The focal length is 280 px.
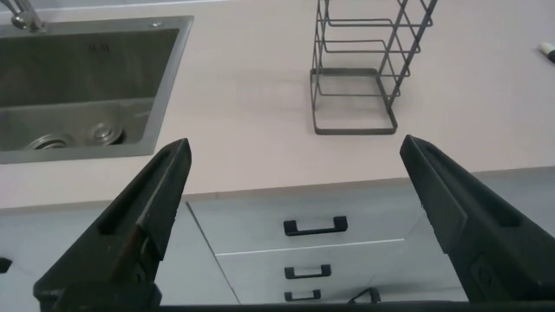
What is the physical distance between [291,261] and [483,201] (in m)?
0.539

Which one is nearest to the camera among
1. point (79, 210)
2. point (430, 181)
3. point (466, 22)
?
point (430, 181)

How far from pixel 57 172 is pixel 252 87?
0.932ft

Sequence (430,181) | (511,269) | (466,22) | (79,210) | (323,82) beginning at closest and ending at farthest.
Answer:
(511,269), (430,181), (79,210), (323,82), (466,22)

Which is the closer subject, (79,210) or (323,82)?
(79,210)

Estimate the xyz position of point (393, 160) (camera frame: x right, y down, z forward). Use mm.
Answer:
(142, -1, 343)

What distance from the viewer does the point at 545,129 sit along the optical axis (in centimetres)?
38.2

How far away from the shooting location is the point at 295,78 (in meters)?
0.457

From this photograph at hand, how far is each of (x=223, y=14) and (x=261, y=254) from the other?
53.3 cm

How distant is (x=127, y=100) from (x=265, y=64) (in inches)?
16.30

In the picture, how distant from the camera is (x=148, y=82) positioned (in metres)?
0.677

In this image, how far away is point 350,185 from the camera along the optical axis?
12.98 inches

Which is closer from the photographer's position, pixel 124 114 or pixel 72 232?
pixel 72 232

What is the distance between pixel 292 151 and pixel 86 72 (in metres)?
0.589

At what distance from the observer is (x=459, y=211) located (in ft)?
0.282

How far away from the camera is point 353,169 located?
1.094 ft

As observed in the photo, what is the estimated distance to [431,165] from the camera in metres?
0.104

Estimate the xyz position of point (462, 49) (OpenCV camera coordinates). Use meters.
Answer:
(0.351, -0.213, 0.525)

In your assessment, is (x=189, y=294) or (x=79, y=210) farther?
(x=189, y=294)

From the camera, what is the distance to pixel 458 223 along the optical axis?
86 millimetres

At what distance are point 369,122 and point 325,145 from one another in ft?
0.256

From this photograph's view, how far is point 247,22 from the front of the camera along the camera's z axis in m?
0.604

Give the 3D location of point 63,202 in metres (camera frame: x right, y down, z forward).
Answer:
(-0.240, 0.045, 0.313)
